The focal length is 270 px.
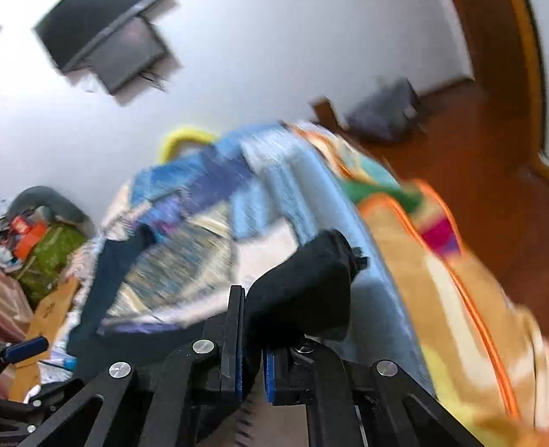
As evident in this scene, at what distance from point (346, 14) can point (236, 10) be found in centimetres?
66.0

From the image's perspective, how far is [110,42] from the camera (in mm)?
974

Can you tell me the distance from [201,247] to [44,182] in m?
1.767

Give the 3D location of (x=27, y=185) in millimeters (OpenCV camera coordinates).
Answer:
(-1783, -299, 1303)

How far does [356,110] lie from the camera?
1.419 m

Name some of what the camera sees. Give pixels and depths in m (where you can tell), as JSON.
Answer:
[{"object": "bed", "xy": [192, 262], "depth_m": 0.426}, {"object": "pants", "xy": [307, 285]}, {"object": "orange blanket", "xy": [470, 297], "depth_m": 0.228}]

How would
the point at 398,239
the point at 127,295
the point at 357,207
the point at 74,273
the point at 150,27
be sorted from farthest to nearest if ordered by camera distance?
the point at 150,27 > the point at 74,273 > the point at 127,295 > the point at 357,207 > the point at 398,239

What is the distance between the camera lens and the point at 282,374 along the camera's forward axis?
0.074 metres

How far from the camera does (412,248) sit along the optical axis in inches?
11.75

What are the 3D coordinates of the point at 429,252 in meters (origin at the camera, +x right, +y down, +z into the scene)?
(0.192, 0.034, 0.287)

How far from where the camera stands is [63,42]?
85.8 cm

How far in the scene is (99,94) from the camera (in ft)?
3.859

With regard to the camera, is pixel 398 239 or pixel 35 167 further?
pixel 35 167

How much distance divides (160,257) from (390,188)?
0.415m

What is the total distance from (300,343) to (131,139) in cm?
165.7

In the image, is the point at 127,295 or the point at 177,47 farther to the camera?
the point at 177,47

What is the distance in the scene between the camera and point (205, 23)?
1.110 m

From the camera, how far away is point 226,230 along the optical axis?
448 mm
